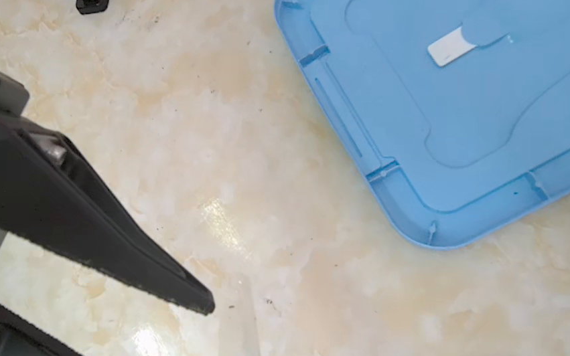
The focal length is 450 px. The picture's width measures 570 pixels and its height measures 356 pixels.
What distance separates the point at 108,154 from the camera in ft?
1.295

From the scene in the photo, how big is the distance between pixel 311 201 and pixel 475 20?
0.169 meters

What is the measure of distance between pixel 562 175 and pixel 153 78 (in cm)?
32.3

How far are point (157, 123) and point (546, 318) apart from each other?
12.54 inches

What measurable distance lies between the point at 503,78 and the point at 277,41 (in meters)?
0.172

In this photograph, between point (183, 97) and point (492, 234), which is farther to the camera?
point (183, 97)

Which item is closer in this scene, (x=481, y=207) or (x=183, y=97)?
(x=481, y=207)

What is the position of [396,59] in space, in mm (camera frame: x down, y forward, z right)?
(-81, 357, 80)

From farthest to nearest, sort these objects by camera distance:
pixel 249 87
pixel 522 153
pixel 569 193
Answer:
1. pixel 249 87
2. pixel 522 153
3. pixel 569 193

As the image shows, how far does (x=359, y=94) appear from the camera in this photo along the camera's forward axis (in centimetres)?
35.4

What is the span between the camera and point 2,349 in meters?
0.144

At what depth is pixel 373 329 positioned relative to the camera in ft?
1.011

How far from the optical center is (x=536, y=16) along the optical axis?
13.55 inches

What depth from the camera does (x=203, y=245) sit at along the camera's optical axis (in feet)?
1.151

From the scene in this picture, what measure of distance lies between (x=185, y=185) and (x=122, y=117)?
9.3 cm

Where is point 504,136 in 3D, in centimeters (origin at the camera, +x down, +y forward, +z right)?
(-2.4, 32.5, 14.5)

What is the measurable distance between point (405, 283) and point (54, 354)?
23.3cm

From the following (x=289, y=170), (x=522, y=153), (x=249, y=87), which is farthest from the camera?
(x=249, y=87)

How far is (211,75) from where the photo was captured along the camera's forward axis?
15.56 inches

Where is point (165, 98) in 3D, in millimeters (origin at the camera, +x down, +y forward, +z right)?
(-64, 399, -108)

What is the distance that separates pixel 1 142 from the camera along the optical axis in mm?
99

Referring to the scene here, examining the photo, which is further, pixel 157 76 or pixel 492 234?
pixel 157 76

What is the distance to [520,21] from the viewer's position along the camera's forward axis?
0.345 m
